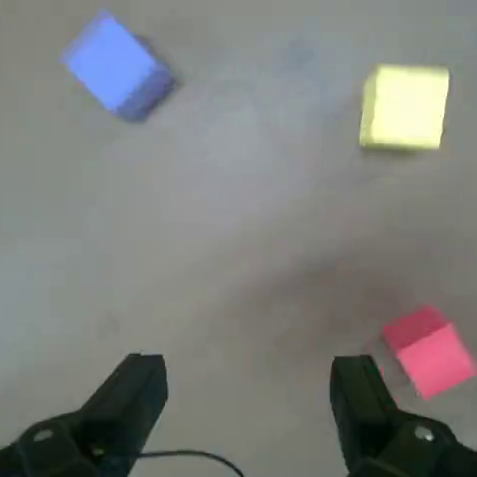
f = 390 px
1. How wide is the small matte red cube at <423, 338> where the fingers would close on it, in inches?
About 2.4 in across.
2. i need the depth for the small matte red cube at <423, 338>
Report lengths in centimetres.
Maybe 37.4 cm.
